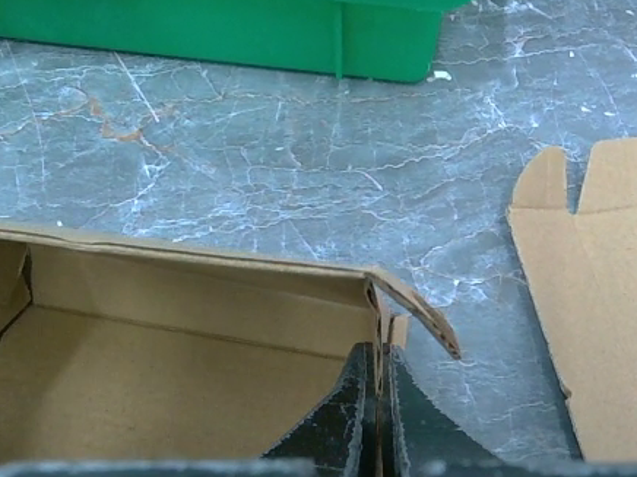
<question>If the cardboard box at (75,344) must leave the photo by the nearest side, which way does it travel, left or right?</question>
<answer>left</answer>
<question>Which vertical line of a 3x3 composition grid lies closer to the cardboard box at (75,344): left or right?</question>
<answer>left</answer>
